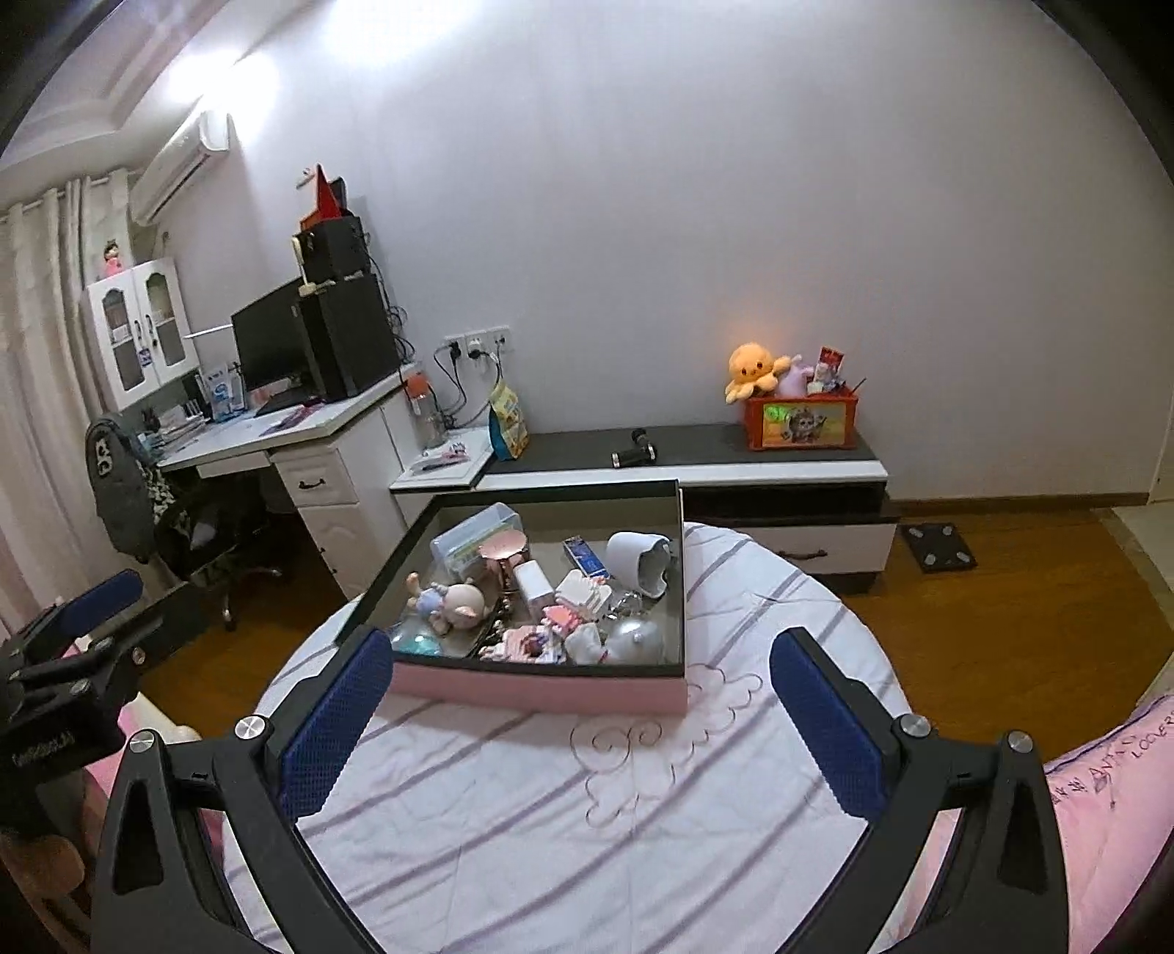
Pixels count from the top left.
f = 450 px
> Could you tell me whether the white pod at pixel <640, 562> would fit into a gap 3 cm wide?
no
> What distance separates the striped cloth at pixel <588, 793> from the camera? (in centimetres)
approx. 25 cm
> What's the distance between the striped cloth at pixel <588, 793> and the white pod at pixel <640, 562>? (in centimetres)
approx. 20 cm
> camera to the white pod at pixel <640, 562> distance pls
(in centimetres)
approx. 39 cm
